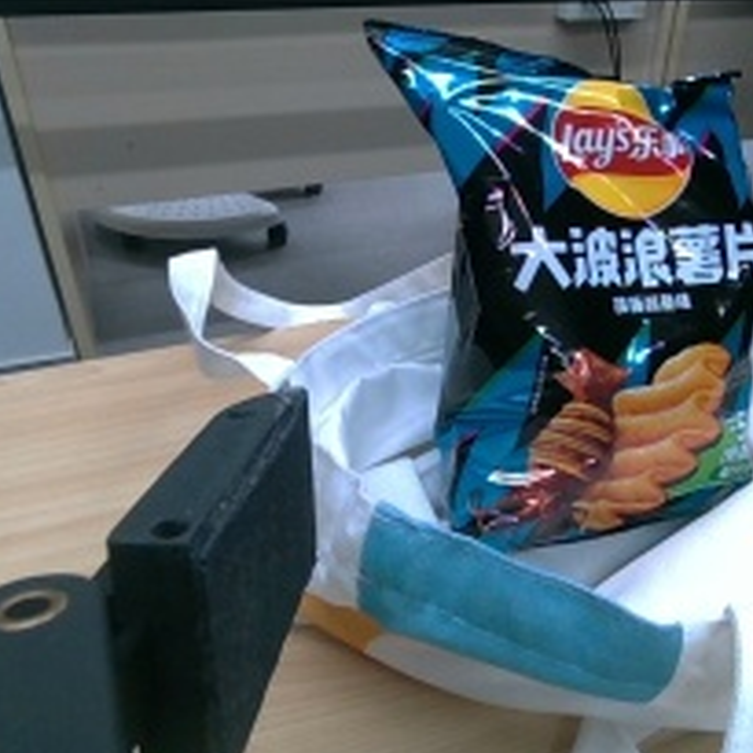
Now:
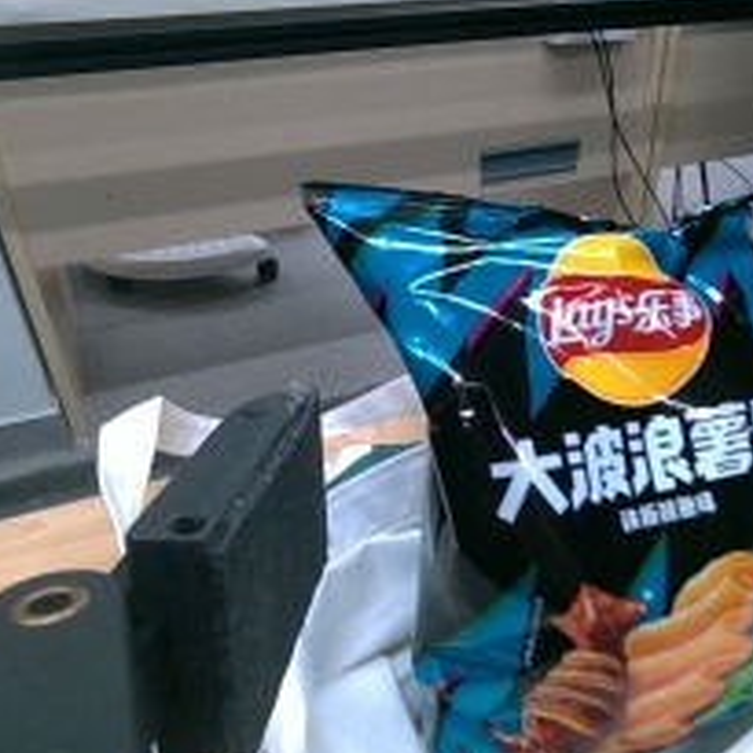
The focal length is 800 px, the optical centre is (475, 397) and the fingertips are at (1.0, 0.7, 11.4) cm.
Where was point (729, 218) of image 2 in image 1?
[713, 88]
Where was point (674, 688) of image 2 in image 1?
[652, 449]
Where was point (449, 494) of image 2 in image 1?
[475, 269]
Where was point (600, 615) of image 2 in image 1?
[594, 374]
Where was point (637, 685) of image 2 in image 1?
[622, 439]
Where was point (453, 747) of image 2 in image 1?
[468, 492]
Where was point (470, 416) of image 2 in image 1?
[497, 199]
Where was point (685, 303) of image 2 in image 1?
[672, 140]
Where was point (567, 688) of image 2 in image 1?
[564, 435]
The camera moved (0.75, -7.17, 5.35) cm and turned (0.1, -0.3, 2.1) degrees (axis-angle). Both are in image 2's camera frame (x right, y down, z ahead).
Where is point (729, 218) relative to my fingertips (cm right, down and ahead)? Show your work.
In image 1: (713, 88)
Lens distortion: small
Without the rotation = (713, 88) rotated by (-0.1, 0.3, -2.1) degrees = (706, 81)
Parallax in y = 81 − 218 = -137 px
Pixels from centre = 81 − 397 = -316 px
Depth = (focal length × move down − pixels from centre × move ahead) / parallax = (800 × (-7.17) − (-316) × 5.35) / (-137) = (-5736 − (-1690.6)) / (-137) = -4045.4 / (-137) = 29.5 cm
Right of the camera = (x − centre x) × depth / focal length = (729 − 475) × 29.5 / 800 = 9.4 cm
Down from the camera = (y − centre y) × depth / focal length = (218 − 397) × 29.5 / 800 = -6.6 cm
Offset = (right, down, depth) − fingertips = (9.4, -6.6, 29.5) − (1.0, 0.7, 11.4) = (8.4, -7.3, 18.1) cm
Would closing now pinch that exact spot? no
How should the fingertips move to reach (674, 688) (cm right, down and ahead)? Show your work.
In image 1: (652, 449)
Lens distortion: small
Without the rotation = (652, 449) rotated by (-0.1, 0.3, -2.1) degrees = (658, 444)
Parallax in y = 444 − 688 = -244 px
Pixels from centre = 444 − 397 = 47 px
Depth = (focal length × move down − pixels from centre × move ahead) / parallax = (800 × (-7.17) − 47 × 5.35) / (-244) = (-5736 − 251.45) / (-244) = -5987.45 / (-244) = 24.5 cm
Right of the camera = (x − centre x) × depth / focal length = (674 − 475) × 24.5 / 800 = 6.1 cm
Down from the camera = (y − centre y) × depth / focal length = (688 − 397) × 24.5 / 800 = 8.9 cm
Offset = (right, down, depth) − fingertips = (6.1, 8.9, 24.5) − (1.0, 0.7, 11.4) = (5.1, 8.2, 13.1) cm
Would closing now pinch that exact spot? no
